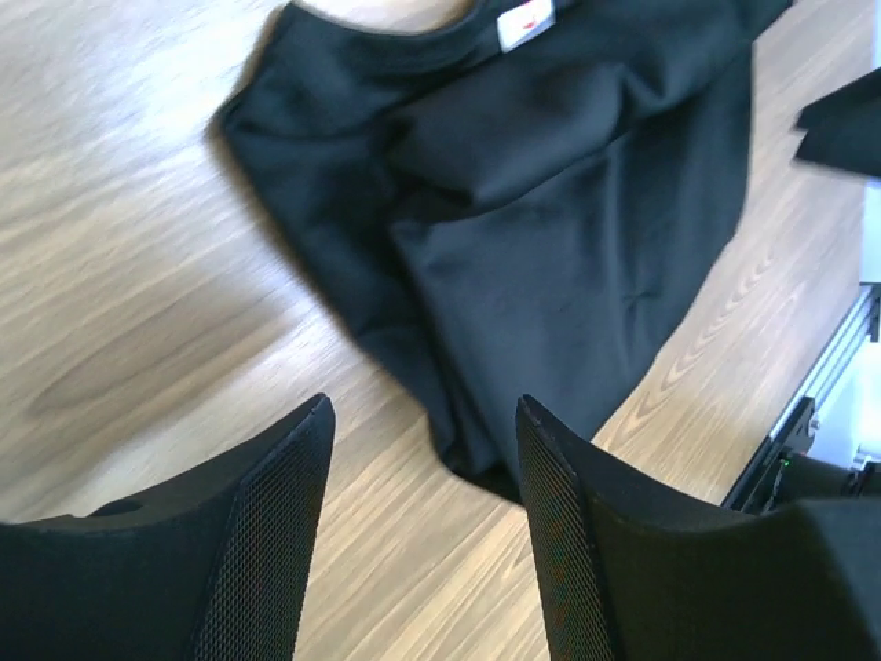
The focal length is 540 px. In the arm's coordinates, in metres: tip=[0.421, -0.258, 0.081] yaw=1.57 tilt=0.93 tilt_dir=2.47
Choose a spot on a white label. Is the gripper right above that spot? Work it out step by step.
White label: at (521, 24)
Where the gripper would land: (321, 365)
Offset right in the picture: about 0.089 m
Offset up in the picture: about 0.129 m
Picture right, in the arm's axes = (cos(yaw), sin(yaw)) = (cos(1.57), sin(1.57)) = (0.001, 1.000)
Picture up, in the arm's axes = (-sin(yaw), cos(yaw)) = (-1.000, 0.001)
Move = offset right * picture right + offset up * picture up = 0.089 * (0.001, 1.000) + 0.129 * (-1.000, 0.001) = (-0.129, 0.089) m
Goal = tip + move = (0.421, -0.258) + (-0.129, 0.089) = (0.292, -0.169) m
Distance to move = sqrt((-0.129)^2 + 0.089^2) = 0.157 m
Lined up (within 0.02 m)? 0.157 >= 0.02, so no
